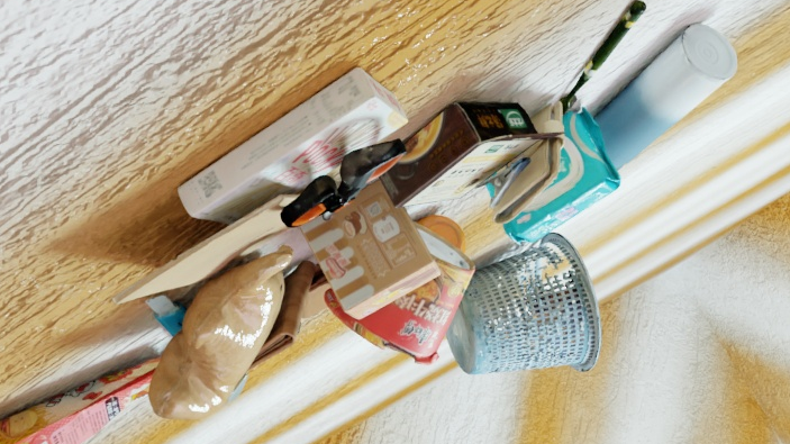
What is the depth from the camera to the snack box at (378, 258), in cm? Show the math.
Edges: (346, 204), (399, 298)
Real size across the line of sight ≈ 10.2 cm
Apparent size = √((399 - 346)² + (298 - 204)²) = 108 px
Focal length ≈ 1030 px
Depth = focal length × real size / apparent size = 1030 × 10.2 / 108 = 97.3 cm
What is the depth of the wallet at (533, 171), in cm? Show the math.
Edges: (560, 100), (501, 224)
Real size across the line of sight ≈ 12.8 cm
Apparent size = √((560 - 501)² + (224 - 100)²) = 137 px
Depth = focal length × real size / apparent size = 1030 × 12.8 / 137 = 96.2 cm
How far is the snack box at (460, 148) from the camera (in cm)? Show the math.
Edges: (389, 195), (524, 108)
Real size across the line of sight ≈ 14.1 cm
Apparent size = √((524 - 389)² + (195 - 108)²) = 161 px
Depth = focal length × real size / apparent size = 1030 × 14.1 / 161 = 90.2 cm
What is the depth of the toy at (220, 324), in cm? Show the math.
Edges: (278, 250), (184, 420)
Real size across the line of sight ≈ 18.1 cm
Apparent size = √((278 - 184)² + (420 - 250)²) = 194 px
Depth = focal length × real size / apparent size = 1030 × 18.1 / 194 = 96.1 cm
